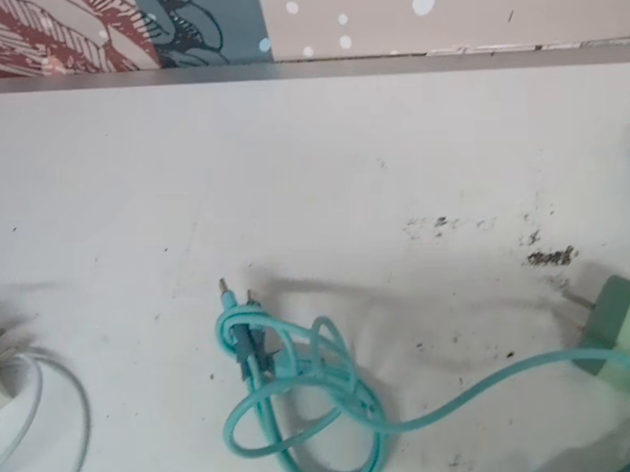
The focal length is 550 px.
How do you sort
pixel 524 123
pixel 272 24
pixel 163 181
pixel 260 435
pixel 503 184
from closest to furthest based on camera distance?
pixel 260 435, pixel 503 184, pixel 524 123, pixel 163 181, pixel 272 24

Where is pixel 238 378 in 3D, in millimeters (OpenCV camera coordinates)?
(-36, 67, 277)

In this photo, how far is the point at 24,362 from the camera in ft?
1.002

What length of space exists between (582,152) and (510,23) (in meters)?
0.122

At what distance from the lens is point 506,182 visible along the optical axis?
31.1 cm

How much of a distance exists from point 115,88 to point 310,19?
0.145 meters

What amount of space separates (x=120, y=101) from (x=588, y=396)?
13.58 inches

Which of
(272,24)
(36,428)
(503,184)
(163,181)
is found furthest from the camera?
(272,24)

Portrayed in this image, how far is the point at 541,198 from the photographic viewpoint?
30.0cm

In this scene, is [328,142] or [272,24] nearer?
[328,142]

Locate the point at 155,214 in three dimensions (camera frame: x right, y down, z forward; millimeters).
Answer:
(-91, -10, 346)

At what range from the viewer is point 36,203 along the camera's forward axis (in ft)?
1.206

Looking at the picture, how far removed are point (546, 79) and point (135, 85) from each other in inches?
11.17

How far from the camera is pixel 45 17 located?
0.438m

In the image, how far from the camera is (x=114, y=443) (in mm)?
271

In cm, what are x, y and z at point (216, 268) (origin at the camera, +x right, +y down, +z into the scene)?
(-5.2, 1.8, 31.6)

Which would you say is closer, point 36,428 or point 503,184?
point 36,428

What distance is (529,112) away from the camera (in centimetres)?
33.6

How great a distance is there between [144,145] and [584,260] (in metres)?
0.279

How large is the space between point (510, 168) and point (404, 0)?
0.146 meters

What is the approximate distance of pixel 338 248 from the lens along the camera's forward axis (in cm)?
30.8

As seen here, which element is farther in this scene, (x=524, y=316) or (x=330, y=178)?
(x=330, y=178)

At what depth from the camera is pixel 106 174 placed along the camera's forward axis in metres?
0.371
